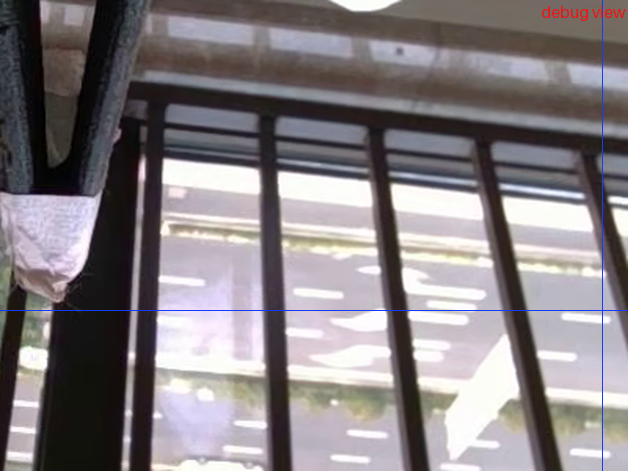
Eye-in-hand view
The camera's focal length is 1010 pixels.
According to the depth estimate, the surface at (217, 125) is 1.2 m from the camera.
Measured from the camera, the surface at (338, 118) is 1.2 m away.
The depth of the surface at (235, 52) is 1.2 m.
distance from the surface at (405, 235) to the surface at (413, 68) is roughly 0.2 m
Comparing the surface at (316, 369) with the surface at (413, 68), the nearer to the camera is the surface at (316, 369).
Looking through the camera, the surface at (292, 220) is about 1.2 m away.
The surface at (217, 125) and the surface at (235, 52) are 0.1 m apart.
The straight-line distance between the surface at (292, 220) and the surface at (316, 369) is 0.2 m.
